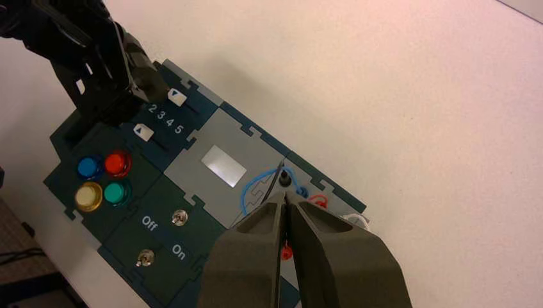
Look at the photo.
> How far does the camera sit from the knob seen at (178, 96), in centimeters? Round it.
Somewhere near 32 cm.
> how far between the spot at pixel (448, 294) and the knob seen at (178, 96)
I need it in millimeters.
Approximately 404 mm.
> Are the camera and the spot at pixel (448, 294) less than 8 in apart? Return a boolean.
False
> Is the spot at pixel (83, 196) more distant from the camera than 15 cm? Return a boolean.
True
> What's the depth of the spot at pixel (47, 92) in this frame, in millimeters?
That's 449 mm.
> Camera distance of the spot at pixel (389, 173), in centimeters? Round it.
Around 37 cm.
